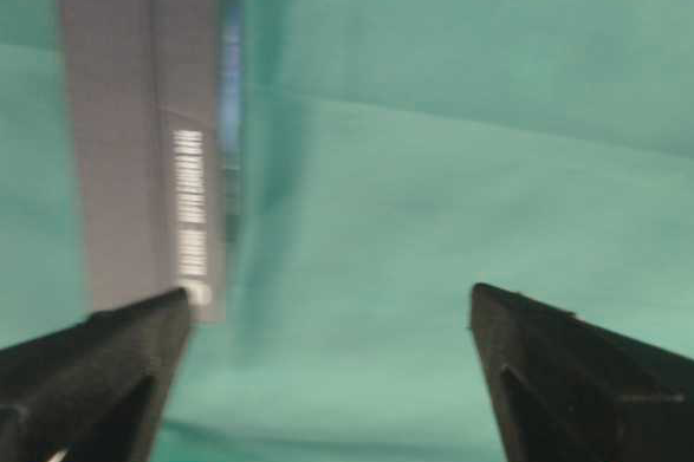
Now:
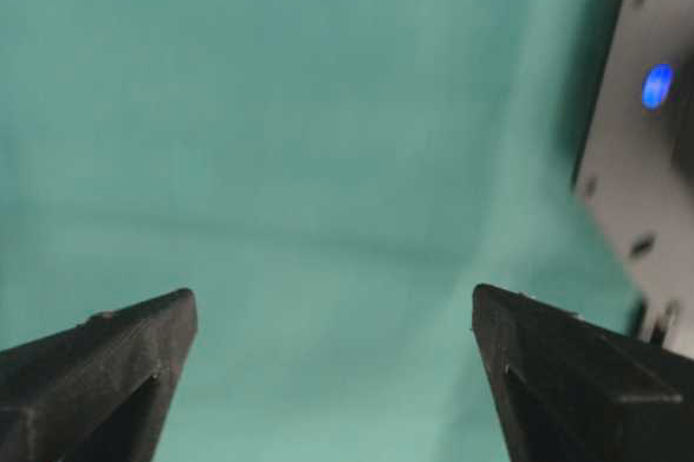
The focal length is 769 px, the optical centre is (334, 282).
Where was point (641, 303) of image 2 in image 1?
out of view
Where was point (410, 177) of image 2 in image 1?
out of view
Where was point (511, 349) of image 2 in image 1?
on the gripper
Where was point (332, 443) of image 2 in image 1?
hidden
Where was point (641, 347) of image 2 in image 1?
on the gripper
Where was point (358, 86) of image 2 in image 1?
out of view
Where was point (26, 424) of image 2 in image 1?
on the gripper
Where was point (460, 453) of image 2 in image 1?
out of view
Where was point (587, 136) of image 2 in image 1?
out of view
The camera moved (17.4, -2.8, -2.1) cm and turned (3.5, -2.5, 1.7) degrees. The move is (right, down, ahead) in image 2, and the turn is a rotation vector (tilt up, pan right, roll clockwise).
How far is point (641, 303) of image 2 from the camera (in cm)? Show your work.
Match in image 1: out of view, so can't triangulate
Depth by eye ≈ 38.9 cm
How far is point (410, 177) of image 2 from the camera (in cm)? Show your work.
Match in image 1: out of view, so can't triangulate
Depth by eye ≈ 37.0 cm
